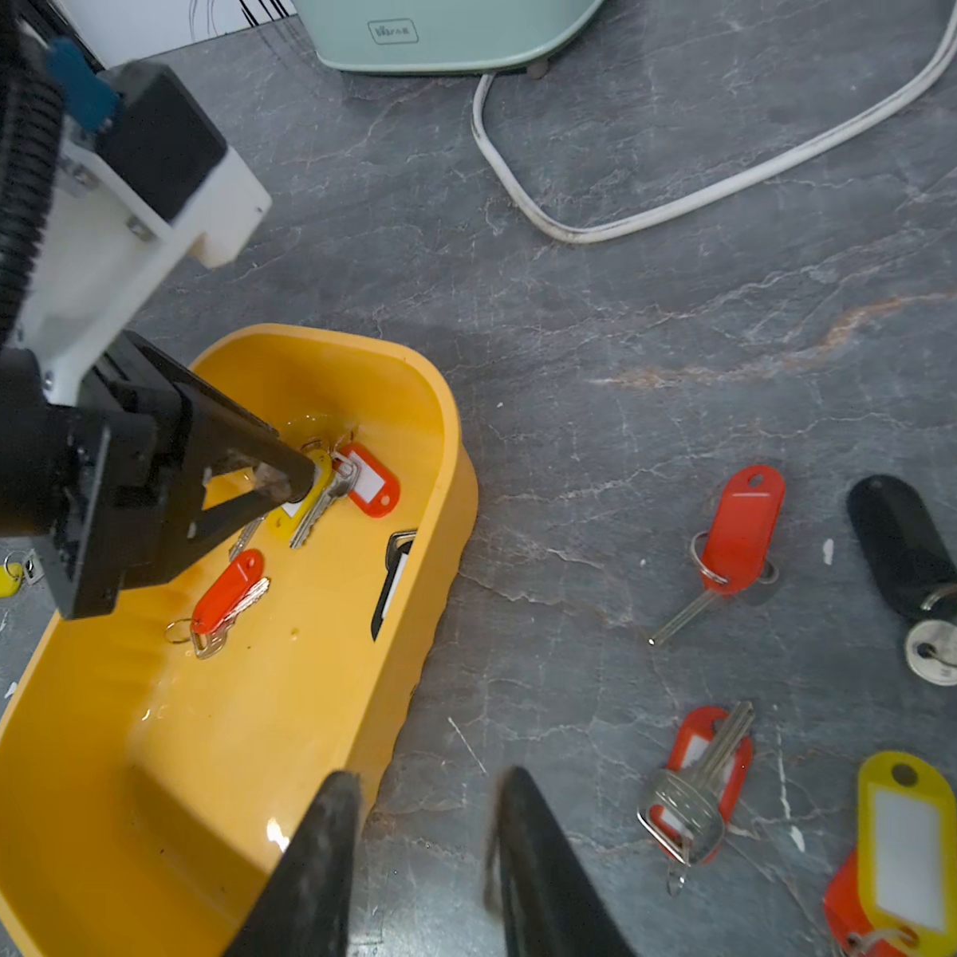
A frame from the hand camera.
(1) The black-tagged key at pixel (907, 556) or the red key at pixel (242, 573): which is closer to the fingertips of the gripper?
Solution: black-tagged key
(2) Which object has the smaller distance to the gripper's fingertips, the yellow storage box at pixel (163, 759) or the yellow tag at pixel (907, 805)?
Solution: yellow tag
